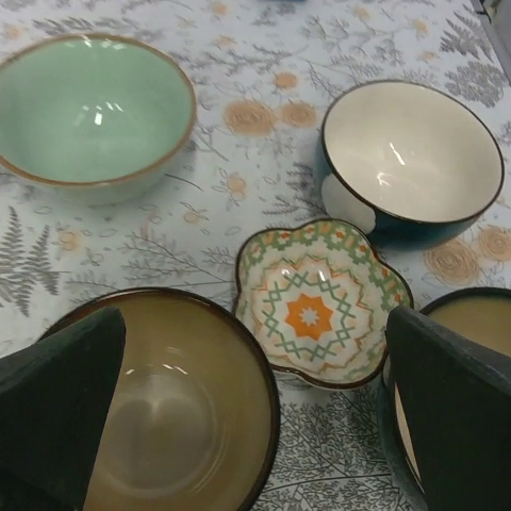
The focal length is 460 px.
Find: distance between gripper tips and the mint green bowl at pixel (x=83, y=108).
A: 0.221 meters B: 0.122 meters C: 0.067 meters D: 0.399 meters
A
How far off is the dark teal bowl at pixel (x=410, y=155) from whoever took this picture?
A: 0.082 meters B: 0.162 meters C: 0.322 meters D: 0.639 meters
C
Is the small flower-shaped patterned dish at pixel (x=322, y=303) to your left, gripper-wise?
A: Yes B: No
B
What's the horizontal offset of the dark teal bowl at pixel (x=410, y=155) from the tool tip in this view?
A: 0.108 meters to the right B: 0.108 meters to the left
A
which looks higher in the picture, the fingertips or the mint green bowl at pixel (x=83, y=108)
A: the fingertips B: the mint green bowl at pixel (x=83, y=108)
B
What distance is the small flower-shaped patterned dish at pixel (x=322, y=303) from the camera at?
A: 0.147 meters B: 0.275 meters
B
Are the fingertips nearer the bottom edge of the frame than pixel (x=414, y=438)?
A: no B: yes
A
